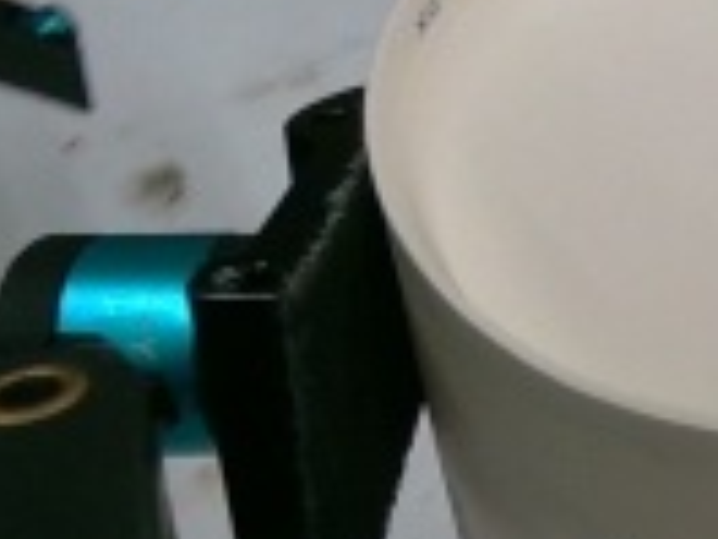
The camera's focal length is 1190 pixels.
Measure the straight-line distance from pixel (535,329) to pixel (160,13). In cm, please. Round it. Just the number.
54
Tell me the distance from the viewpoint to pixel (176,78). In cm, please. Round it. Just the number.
55
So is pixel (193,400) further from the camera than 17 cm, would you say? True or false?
false
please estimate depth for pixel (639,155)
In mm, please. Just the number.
82
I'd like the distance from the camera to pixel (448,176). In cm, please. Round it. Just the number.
8
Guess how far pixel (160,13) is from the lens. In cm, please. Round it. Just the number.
59
